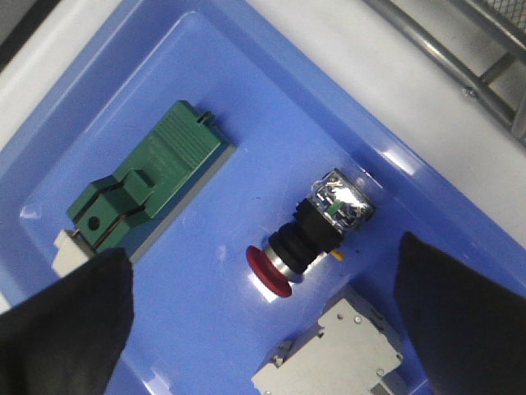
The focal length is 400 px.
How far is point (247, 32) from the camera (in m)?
0.25
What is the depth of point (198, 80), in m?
0.29
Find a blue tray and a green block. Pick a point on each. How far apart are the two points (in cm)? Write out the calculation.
Blue tray: pixel (205, 331), depth ≈ 27.7 cm
Green block: pixel (185, 148), depth ≈ 25.4 cm
Gap across the image ≈ 12.3 cm
Depth gap = 27.7 − 25.4 = 2.3 cm
Total distance = √(gap across the image² + depth gap²) = √(12.3² + 2.3²) = 12.5 cm
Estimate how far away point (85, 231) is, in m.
0.25
